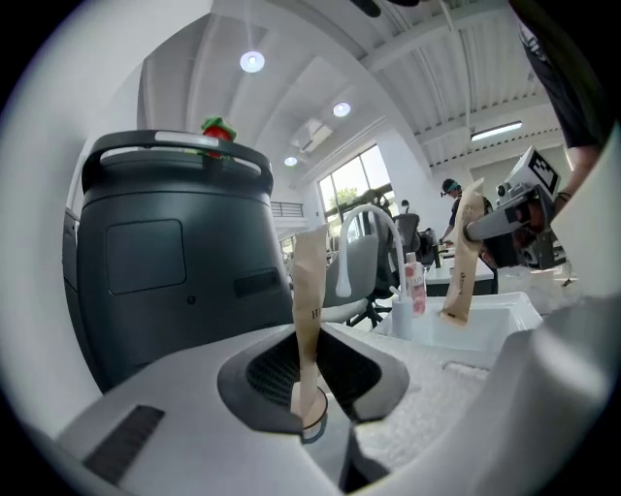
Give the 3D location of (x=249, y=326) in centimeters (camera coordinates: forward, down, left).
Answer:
(28.8, 17.3, 13.1)

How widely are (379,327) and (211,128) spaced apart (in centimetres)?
69.7

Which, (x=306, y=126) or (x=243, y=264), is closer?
(x=243, y=264)

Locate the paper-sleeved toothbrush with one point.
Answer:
[309,301]

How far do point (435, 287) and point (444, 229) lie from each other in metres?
3.831

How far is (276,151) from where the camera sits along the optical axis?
5.380 m

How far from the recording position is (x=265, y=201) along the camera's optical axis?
0.414 m

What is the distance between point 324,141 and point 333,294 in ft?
20.885

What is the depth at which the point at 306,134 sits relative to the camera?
14.278 feet

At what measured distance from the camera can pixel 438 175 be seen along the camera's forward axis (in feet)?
9.901

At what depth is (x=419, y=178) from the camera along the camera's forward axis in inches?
133.45

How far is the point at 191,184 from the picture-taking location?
0.818 feet

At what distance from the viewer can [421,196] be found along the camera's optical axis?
3.462 m

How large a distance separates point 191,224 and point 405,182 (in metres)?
5.067

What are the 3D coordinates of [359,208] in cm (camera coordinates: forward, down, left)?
(30.2, -8.7, -10.8)

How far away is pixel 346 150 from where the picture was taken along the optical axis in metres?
4.848

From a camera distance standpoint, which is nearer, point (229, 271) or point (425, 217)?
point (229, 271)

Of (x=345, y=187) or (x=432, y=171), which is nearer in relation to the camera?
(x=432, y=171)
